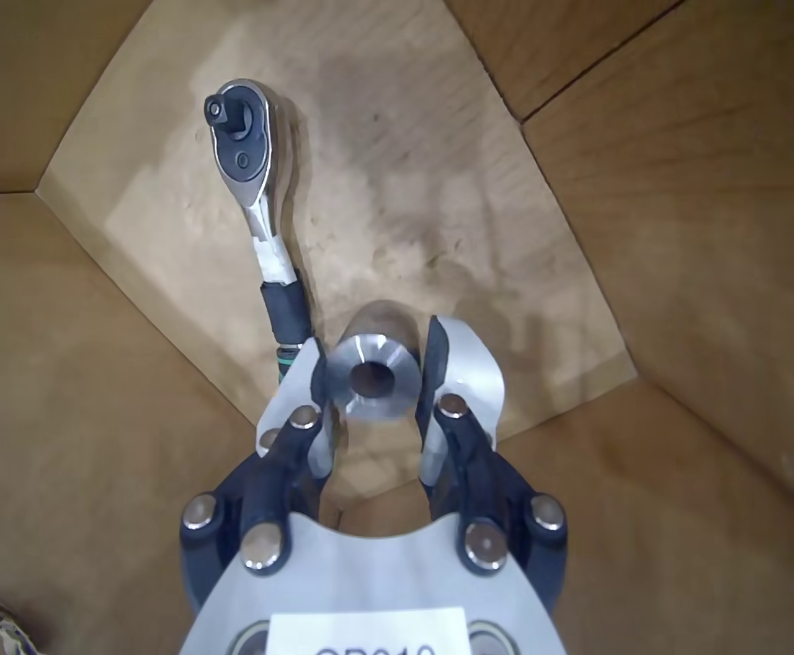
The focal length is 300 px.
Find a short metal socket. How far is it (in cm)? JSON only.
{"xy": [372, 378], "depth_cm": 11.3}
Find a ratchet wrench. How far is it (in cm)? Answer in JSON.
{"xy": [240, 155], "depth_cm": 11.7}
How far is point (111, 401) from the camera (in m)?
0.137
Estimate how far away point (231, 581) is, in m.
0.052
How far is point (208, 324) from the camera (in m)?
0.175
